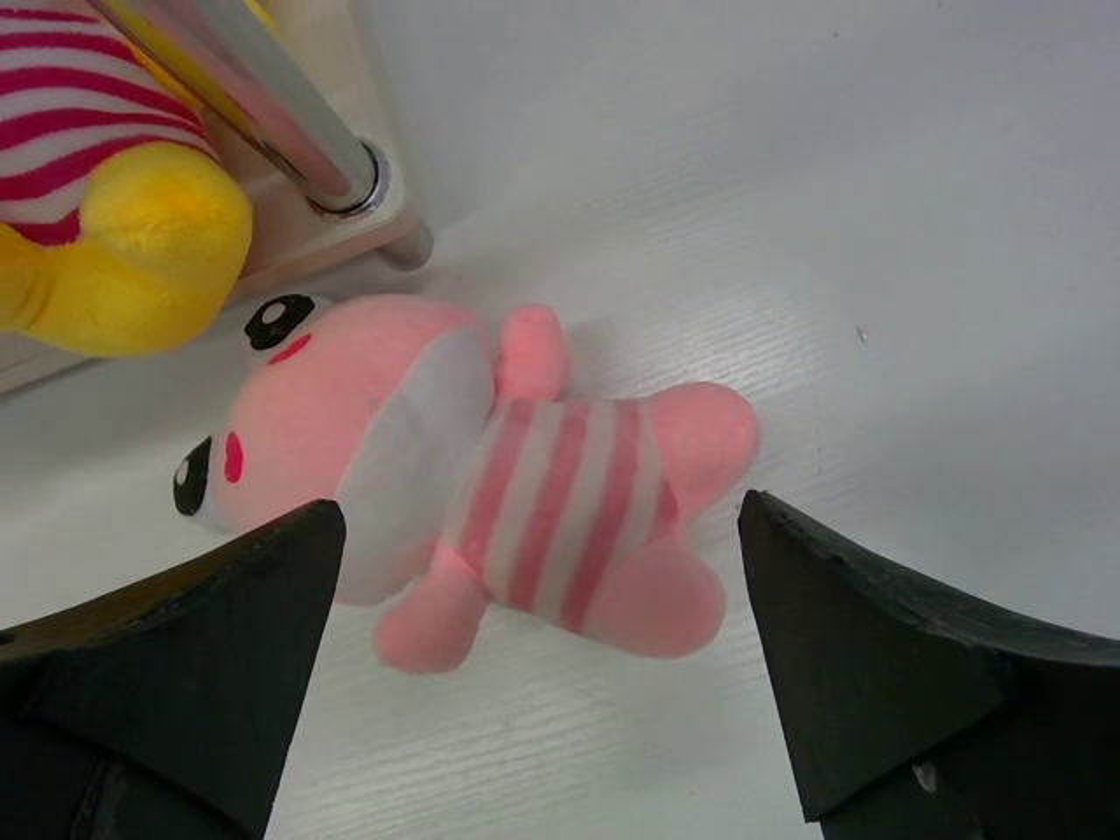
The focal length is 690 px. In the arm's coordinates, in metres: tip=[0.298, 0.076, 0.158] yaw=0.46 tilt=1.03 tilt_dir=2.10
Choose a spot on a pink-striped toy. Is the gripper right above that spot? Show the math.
Pink-striped toy: pixel (545, 499)
Spot straight below the gripper: (575, 518)
Error right in the picture ≈ -0.009 m
Error up in the picture ≈ 0.007 m
Picture right, in the arm's axes = (cos(yaw), sin(yaw)) = (cos(0.46), sin(0.46)) = (0.896, 0.444)
Picture up, in the arm's axes = (-sin(yaw), cos(yaw)) = (-0.444, 0.896)
Move = error right × picture right + error up × picture up = -0.009 × (0.896, 0.444) + 0.007 × (-0.444, 0.896) = (-0.011, 0.002) m
New position = tip + move = (0.298, 0.076) + (-0.011, 0.002) = (0.287, 0.078) m
Distance to move = √((-0.011)² + 0.002²) = 0.011 m
Lined up (within 0.02 m)? 0.011 < 0.02, so yes
